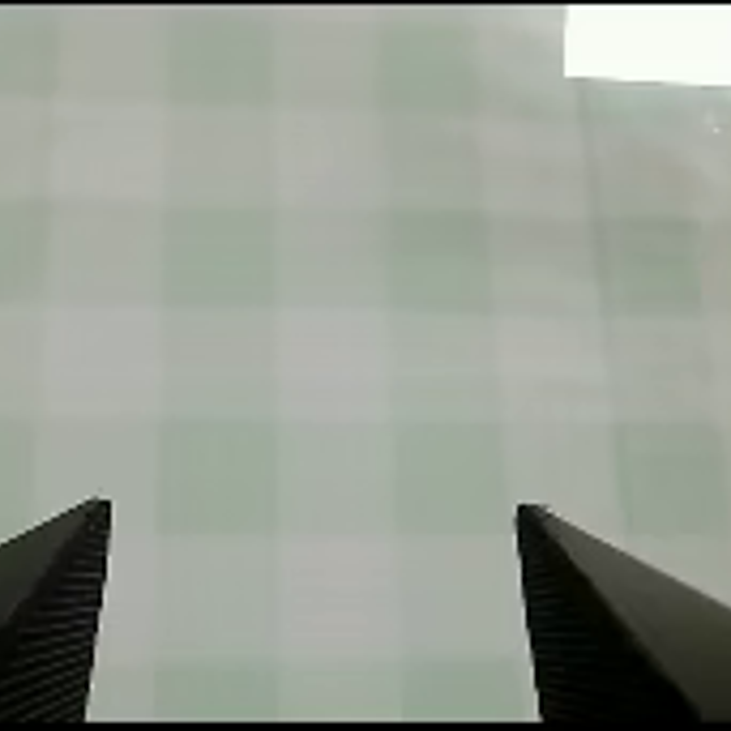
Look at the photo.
Q1. Work out how far the surface at (292,669) is from the surface at (391,203).
(a) 3 cm
(b) 6 cm
(c) 16 cm
(d) 10 cm
A1. (c)

Q2. At what distance from the camera does the surface at (177,126) appear?
(a) 75 cm
(b) 37 cm
A2. (b)

Q3. Could you check if the surface at (292,669) is closer to the camera than 70 cm?
(a) Yes
(b) No
A3. (a)

Q4. Under 70 cm from the camera, the surface at (540,32)?
(a) No
(b) Yes
A4. (b)

